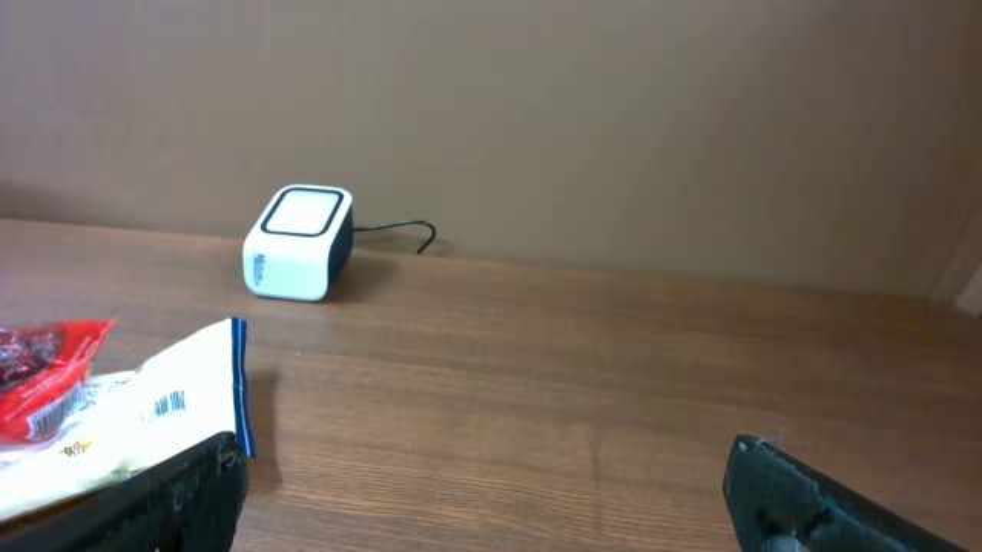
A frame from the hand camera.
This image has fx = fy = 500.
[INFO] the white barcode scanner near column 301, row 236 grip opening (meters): 0.107
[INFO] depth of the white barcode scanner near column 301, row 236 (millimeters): 502
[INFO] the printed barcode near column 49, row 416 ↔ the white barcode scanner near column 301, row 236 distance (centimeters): 25.9
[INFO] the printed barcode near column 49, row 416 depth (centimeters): 28.0
